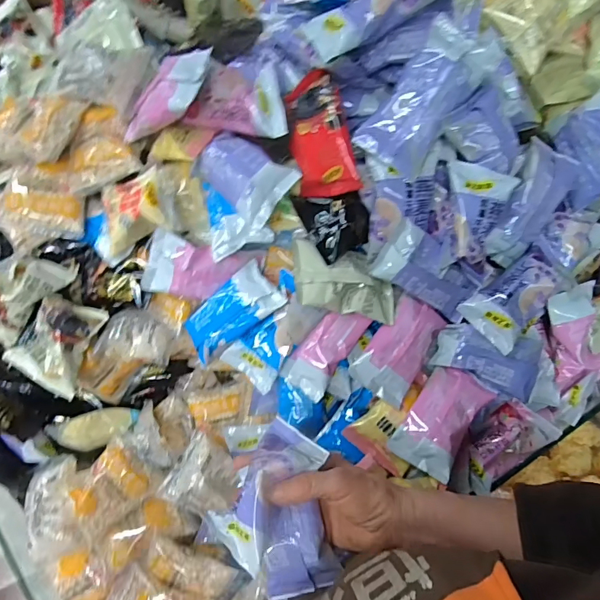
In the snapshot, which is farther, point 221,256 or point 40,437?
point 40,437

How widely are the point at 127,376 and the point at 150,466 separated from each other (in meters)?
0.11

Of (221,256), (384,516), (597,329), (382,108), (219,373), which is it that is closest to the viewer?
(384,516)

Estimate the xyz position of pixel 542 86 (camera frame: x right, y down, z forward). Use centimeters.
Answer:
(26.2, -23.0, 48.0)

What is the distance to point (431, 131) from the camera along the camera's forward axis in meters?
0.39

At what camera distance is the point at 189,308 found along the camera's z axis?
48.9cm

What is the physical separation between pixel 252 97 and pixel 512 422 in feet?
1.40

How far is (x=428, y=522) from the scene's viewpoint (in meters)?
0.34

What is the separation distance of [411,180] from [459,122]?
6.2cm

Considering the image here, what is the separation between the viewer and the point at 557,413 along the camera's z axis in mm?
509

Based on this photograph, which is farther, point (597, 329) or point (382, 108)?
point (597, 329)

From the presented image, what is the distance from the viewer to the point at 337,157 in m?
0.41

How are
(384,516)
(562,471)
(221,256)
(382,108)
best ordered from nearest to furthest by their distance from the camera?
(384,516) → (382,108) → (221,256) → (562,471)

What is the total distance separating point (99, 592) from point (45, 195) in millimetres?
430

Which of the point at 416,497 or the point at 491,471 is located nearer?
the point at 416,497

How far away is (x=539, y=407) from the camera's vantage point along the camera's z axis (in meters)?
0.50

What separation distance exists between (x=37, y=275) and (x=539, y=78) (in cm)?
58.6

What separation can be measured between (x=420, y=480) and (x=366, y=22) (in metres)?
0.42

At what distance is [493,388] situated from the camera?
1.514 ft

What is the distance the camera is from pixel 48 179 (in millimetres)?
476

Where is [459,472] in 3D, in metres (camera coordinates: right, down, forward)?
(0.173, 0.186, 0.462)

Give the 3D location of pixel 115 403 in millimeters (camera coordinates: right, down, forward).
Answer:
(-232, 130, 555)

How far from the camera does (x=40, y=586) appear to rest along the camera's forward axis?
48.2cm
